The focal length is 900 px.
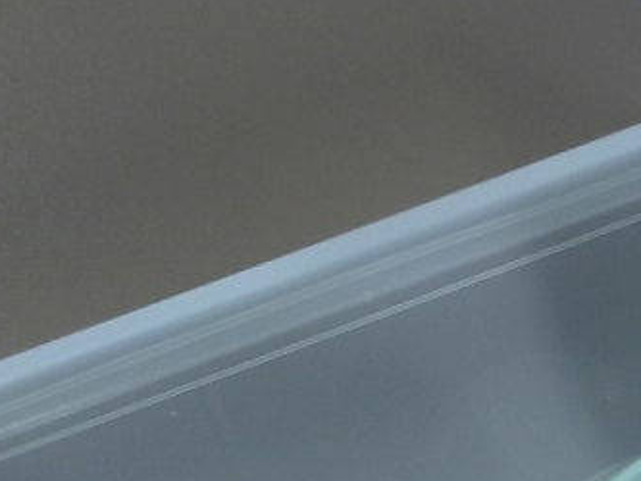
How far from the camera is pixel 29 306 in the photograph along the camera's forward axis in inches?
10.97

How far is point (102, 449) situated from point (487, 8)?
0.177 meters

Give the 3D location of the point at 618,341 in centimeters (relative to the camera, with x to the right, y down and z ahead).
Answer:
(9.0, 3.0, 26.2)

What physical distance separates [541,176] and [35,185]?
17.0 centimetres

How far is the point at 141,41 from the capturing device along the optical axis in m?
0.283

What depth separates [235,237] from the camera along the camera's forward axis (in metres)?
0.275

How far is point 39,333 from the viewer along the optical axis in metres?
0.278

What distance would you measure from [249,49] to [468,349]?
0.372ft

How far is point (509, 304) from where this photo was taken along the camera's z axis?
0.871ft

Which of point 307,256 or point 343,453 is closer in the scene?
point 307,256

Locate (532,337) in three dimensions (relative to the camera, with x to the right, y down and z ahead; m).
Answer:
(0.064, 0.029, 0.264)

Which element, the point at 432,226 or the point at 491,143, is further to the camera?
the point at 491,143

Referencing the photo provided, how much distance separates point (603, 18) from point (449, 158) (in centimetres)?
6.5

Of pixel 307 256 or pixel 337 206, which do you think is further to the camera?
pixel 337 206

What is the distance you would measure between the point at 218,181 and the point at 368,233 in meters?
0.115

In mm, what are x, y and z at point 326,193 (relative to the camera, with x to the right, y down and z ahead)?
(2, -14, 274)

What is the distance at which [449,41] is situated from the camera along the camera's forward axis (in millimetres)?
275

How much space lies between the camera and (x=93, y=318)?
0.906 feet

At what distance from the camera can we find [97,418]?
0.273 m

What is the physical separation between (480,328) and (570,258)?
0.035m

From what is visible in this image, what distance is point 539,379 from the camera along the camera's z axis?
263 mm
